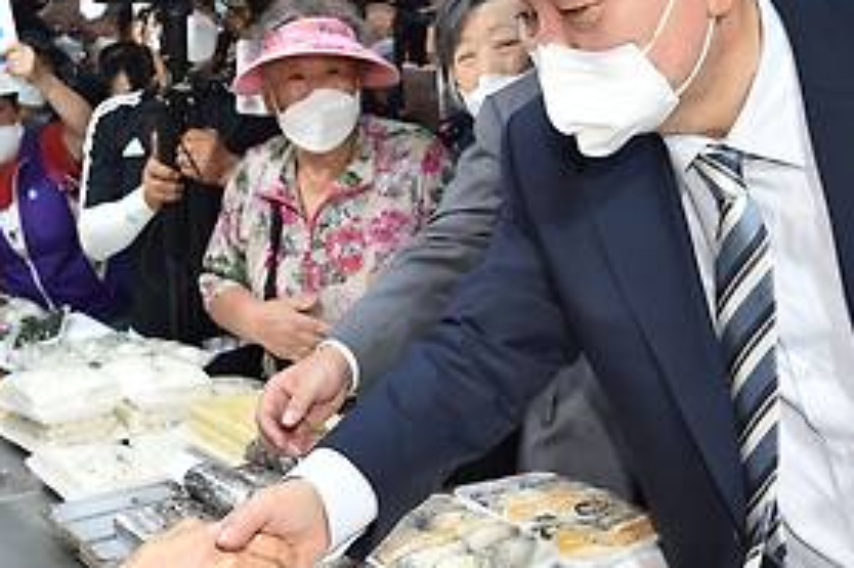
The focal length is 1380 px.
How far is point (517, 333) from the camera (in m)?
1.51
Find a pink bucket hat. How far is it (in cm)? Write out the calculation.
Location: (314, 44)
Edges: (238, 75), (394, 66)
Size in the image = sqrt((394 - 238)^2 + (75 - 66)^2) = 156 px
Actual size: about 24.5 cm
Depth = focal length * actual size / size in the image = 1380 * 24.5 / 156 = 216.7 cm
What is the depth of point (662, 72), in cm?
132.9
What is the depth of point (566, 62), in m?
1.36
